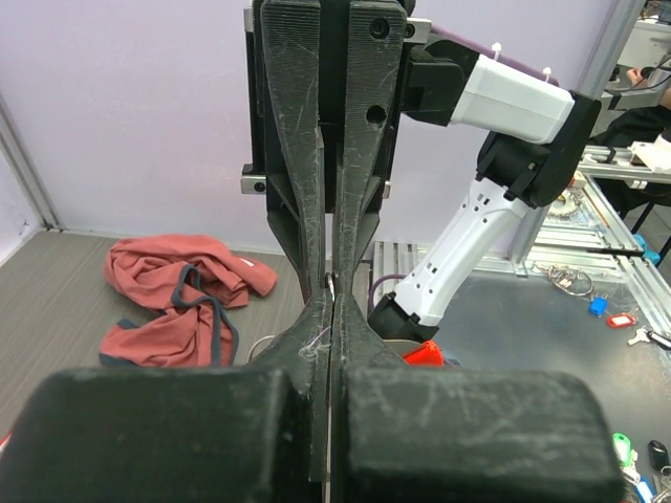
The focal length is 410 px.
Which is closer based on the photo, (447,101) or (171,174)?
(447,101)

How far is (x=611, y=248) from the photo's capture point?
2.934ft

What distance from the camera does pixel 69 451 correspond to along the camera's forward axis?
0.102ft

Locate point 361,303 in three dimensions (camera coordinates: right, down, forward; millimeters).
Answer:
(46, 91, 747)

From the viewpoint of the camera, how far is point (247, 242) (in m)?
0.901

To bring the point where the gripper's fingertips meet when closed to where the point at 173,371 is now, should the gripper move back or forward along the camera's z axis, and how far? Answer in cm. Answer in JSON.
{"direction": "back", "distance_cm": 11.4}

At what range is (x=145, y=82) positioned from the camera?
0.694 meters

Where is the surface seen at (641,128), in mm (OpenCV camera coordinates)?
(976, -400, 1297)

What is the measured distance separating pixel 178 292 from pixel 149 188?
296mm

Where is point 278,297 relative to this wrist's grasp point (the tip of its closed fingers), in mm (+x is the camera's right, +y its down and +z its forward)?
(-102, 63, 600)

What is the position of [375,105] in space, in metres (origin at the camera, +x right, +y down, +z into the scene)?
(0.016, -0.059, 0.162)

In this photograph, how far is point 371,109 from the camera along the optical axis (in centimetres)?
16.4

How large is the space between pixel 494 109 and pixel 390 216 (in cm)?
48.3

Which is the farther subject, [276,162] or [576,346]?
[576,346]

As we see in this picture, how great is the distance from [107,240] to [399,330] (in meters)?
0.650

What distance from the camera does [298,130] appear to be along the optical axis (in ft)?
0.524

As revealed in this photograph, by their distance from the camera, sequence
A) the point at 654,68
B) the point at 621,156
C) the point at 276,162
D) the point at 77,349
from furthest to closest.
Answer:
the point at 621,156, the point at 654,68, the point at 77,349, the point at 276,162

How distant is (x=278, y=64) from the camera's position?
0.156 meters

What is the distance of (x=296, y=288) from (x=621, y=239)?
2.447ft

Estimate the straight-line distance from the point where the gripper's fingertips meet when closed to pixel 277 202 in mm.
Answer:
74

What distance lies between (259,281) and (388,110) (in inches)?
23.44

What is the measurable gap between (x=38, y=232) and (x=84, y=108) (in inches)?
12.28

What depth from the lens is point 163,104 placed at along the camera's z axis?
2.353ft

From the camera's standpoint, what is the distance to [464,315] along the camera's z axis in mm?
734

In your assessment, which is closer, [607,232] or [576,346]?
[576,346]

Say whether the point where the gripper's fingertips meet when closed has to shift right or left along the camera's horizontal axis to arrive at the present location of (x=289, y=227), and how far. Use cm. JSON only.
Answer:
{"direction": "left", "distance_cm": 2.0}

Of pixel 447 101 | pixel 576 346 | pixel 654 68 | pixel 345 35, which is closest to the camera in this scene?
pixel 345 35
